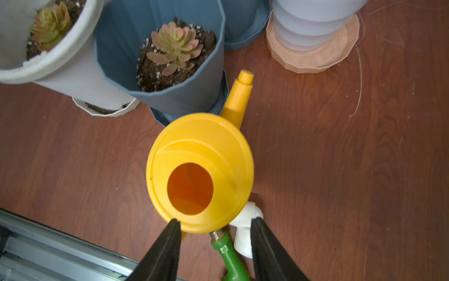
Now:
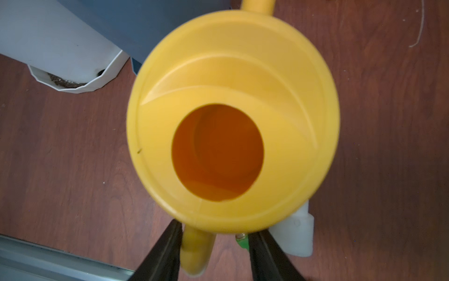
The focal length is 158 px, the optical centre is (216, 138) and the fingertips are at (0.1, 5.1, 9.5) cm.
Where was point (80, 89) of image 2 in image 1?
[108, 115]
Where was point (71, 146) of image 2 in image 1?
[95, 157]
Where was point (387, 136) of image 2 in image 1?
[327, 179]
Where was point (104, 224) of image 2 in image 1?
[113, 221]
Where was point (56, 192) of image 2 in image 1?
[79, 191]
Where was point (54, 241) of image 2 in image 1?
[74, 229]
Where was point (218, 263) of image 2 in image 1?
[197, 260]
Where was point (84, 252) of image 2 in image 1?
[96, 241]
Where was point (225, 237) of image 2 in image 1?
[204, 241]
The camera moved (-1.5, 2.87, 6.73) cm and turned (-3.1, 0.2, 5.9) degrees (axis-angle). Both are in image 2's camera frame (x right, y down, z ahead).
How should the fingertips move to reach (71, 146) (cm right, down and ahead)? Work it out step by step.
In image 1: (95, 157)
Lens distortion: small
With the camera's turn undone = (95, 157) rotated by (3.1, -0.2, -5.9) degrees = (97, 161)
Parallax in x = 97 - 71 = 26 px
Pixels from centre = 97 - 216 = -119 px
Depth = (focal length * move right - pixels from centre * move ahead) / parallax = (158 * (-1.5) - (-119) * 6.73) / 26 = (-237 - (-800.87)) / 26 = 563.87 / 26 = 21.7 cm
Right of the camera = (x - centre x) * depth / focal length = (71 - 216) * 21.7 / 158 = -19.9 cm
Down from the camera = (y - centre y) * depth / focal length = (146 - 138) * 21.7 / 158 = 1.1 cm
From the fingertips = (right, down, depth) - fingertips = (-19.9, 1.1, 21.7) - (0.1, 5.1, 9.5) = (-20.0, -4.0, 12.2) cm
Would the fingertips close on that exact spot? no
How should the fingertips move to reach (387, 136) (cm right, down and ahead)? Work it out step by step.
In image 1: (327, 179)
Lens distortion: small
With the camera's turn undone = (327, 179) rotated by (3.1, -0.2, -5.9) degrees = (328, 159)
Parallax in x = 328 - 387 = -59 px
Pixels from centre = 328 - 216 = 112 px
Depth = (focal length * move right - pixels from centre * move ahead) / parallax = (158 * (-1.5) - 112 * 6.73) / (-59) = (-237 - 753.76) / (-59) = -990.76 / (-59) = 16.8 cm
Right of the camera ≈ 18.3 cm
Down from the camera ≈ -0.1 cm
From the fingertips = (right, down, depth) - fingertips = (18.3, -0.1, 16.8) - (0.1, 5.1, 9.5) = (18.2, -5.2, 7.3) cm
Would the fingertips close on that exact spot? no
